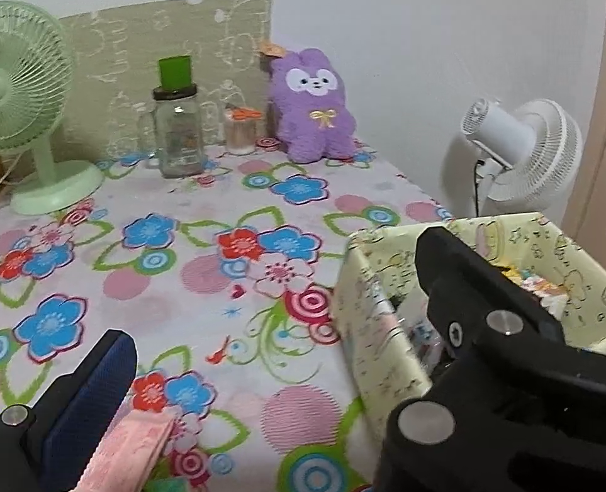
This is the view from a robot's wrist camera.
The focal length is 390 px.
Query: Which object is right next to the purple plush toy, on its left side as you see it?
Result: A small clear container with something orange on top is next to the purple plush toy.
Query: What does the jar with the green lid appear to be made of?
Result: The jar seems to be made of clear glass.
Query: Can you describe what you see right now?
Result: I see my black gripper over a surface with a colorful floral covering, with a green fan, a jar, a purple plush toy and a cream patterned bin around it, and a white fan in the background.
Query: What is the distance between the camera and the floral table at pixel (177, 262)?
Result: around 41.3 cm
